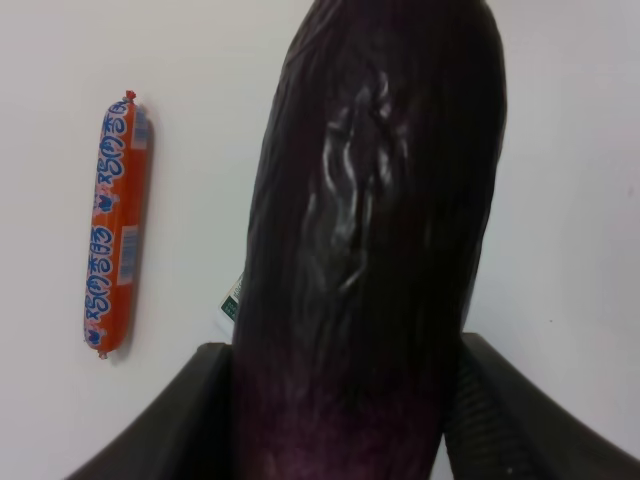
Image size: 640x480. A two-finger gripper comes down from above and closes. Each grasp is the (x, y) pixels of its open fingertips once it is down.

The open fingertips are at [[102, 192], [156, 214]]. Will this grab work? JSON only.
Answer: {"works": true}

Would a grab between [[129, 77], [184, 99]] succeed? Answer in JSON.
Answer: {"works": false, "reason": "slips"}

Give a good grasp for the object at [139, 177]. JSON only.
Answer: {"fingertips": [[87, 250], [160, 273]]}

